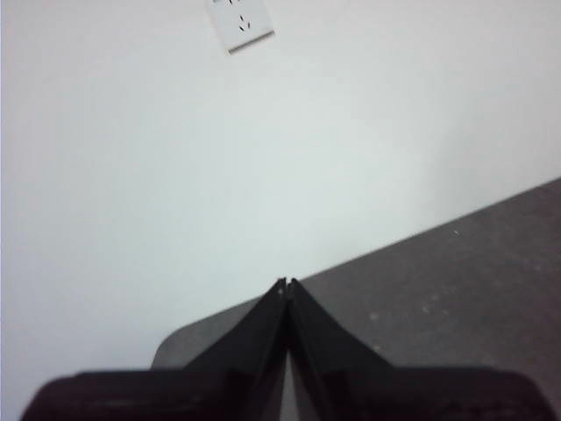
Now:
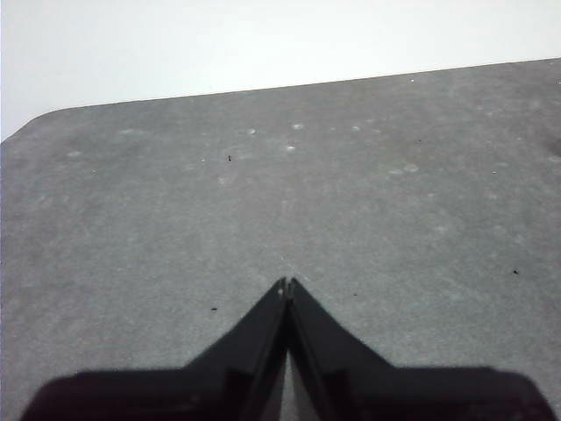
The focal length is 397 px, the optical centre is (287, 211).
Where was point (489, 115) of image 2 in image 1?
[532, 270]
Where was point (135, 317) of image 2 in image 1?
out of view
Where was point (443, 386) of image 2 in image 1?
on the gripper
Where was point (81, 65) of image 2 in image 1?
[184, 295]
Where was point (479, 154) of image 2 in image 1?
[535, 329]
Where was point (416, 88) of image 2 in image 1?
[458, 242]
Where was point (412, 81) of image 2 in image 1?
[451, 232]
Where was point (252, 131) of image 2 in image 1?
hidden
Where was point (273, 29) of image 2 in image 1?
[324, 227]
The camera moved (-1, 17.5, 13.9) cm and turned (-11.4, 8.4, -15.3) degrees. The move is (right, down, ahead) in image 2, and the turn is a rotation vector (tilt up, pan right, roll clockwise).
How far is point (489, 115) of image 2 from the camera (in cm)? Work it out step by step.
In image 1: (532, 270)
Lens distortion: small
With the camera's turn undone = (532, 270) rotated by (11.4, -8.4, 15.3) degrees = (442, 239)
Parallax in y = 239 − 115 = 124 px
Pixels from centre = 239 − 211 = 28 px
Depth = (focal length × move down − pixels from centre × move ahead) ÷ parallax = (397 × 17.5 − 28 × 13.9) ÷ 124 = (6947.5 − 389.2) ÷ 124 = 6558.3 ÷ 124 = 52.9 cm
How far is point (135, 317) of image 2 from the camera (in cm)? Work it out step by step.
In image 1: out of view, so can't triangulate
Depth by eye ≈ 27.8 cm
